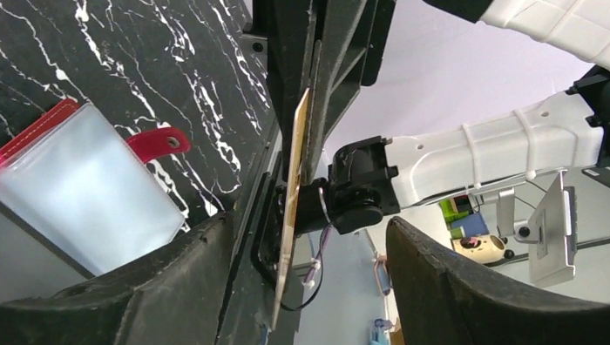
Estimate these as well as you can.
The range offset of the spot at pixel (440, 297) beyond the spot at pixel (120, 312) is 2.2 centimeters.
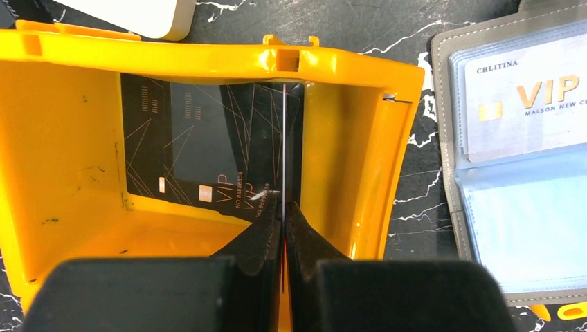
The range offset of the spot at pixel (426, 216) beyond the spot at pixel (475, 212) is 2.5 centimeters.
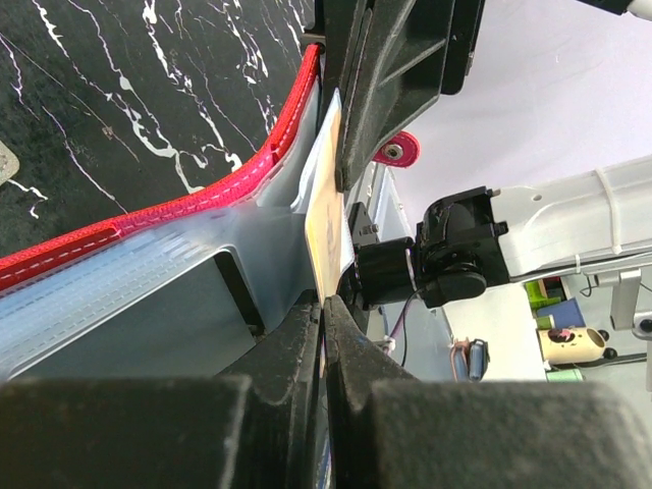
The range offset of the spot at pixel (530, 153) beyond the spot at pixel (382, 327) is 13.6 centimeters.
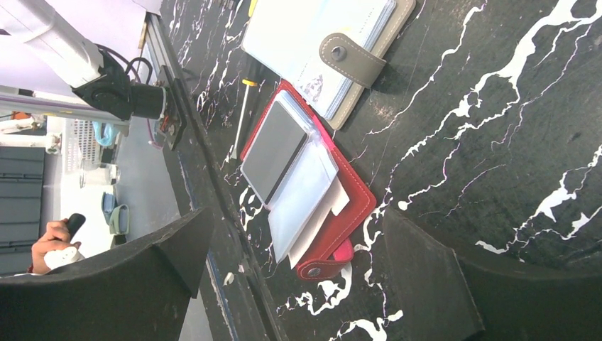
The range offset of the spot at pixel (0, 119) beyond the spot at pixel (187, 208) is 74.0 centimeters.
